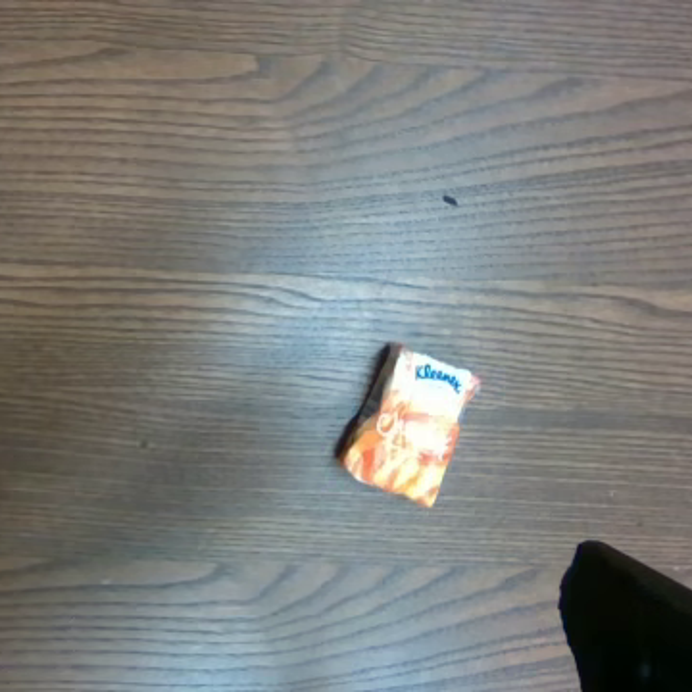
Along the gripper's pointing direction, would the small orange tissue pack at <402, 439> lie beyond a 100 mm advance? Yep.
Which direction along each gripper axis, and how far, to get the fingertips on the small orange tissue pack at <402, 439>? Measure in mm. 73 mm to the right, then 113 mm down, then 200 mm forward.
